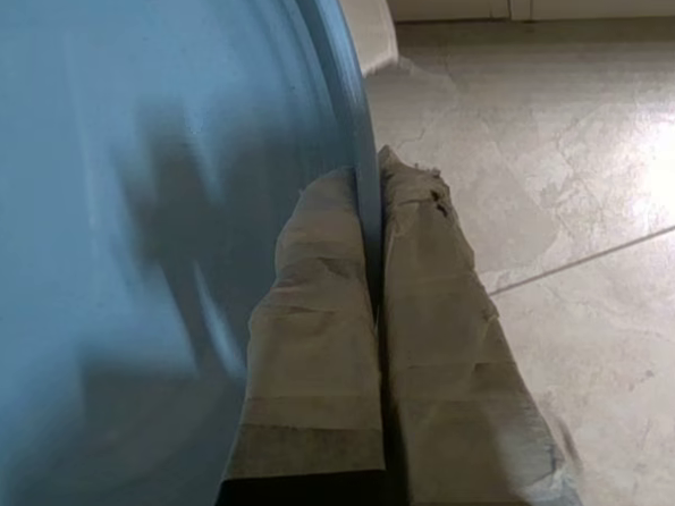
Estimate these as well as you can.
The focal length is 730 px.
Prompt: Does point (595, 314) appear closer to the camera than point (460, 1) in this picture? Return a boolean.
Response: False

Prompt: Taking depth into account, what's the distance between point (562, 238) and point (595, 314)?
Response: Looks like 0.072 meters.

Prompt: Let me know the depth of point (606, 238).
Response: Somewhere near 0.630 meters.

